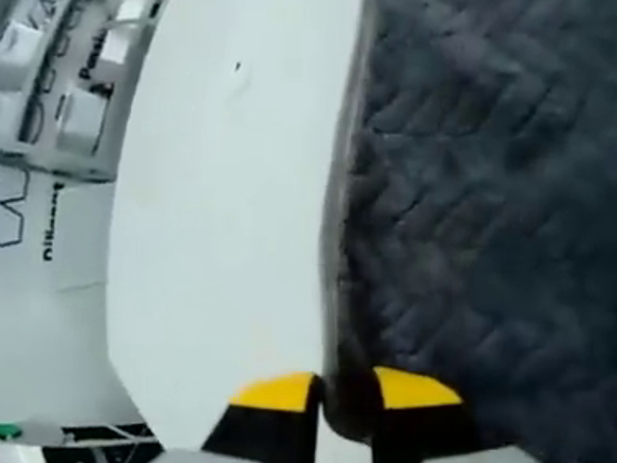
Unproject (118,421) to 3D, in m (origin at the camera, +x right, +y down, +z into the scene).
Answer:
(-1.378, 1.321, 1.880)

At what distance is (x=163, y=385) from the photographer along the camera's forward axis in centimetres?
42.2

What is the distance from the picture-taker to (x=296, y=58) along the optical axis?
10.05 inches

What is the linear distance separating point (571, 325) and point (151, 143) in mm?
613

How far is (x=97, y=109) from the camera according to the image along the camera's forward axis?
5.439 feet

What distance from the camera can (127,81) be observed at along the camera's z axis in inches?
67.31

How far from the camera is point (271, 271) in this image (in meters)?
0.247

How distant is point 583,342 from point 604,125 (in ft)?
0.262

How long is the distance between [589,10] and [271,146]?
231mm

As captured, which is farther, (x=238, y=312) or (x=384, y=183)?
(x=238, y=312)

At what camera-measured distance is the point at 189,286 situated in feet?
1.167

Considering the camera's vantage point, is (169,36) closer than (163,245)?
No

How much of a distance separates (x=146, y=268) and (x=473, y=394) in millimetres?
484

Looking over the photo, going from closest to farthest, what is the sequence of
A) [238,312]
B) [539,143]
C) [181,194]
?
[539,143] < [238,312] < [181,194]

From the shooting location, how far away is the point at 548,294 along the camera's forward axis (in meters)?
0.101

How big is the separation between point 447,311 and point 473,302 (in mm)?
11

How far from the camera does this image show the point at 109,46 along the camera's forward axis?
165.2 centimetres

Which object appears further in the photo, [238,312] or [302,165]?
[238,312]

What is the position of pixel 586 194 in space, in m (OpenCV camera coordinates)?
(0.096, -0.012, 0.091)

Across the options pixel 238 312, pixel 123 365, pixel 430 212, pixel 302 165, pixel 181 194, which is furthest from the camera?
pixel 123 365

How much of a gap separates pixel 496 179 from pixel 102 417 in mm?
2555

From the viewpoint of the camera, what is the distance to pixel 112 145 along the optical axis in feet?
6.068

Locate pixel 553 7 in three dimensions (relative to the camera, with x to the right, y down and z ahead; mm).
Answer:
(102, -97, 96)
